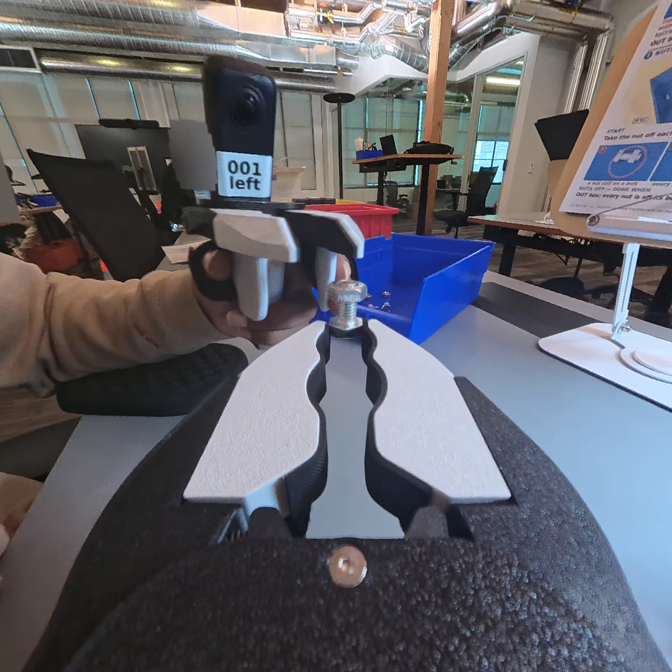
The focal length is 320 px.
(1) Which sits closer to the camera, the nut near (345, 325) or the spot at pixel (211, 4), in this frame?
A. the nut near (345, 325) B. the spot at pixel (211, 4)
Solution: A.
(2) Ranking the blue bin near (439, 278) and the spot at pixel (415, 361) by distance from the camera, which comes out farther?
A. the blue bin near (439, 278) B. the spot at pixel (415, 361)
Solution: A.
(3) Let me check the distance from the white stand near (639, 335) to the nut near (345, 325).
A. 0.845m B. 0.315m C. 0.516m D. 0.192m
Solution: C.
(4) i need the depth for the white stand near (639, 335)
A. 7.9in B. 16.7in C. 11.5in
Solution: B.
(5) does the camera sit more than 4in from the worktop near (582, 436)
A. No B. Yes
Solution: B.
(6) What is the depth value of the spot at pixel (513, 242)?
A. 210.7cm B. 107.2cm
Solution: A.
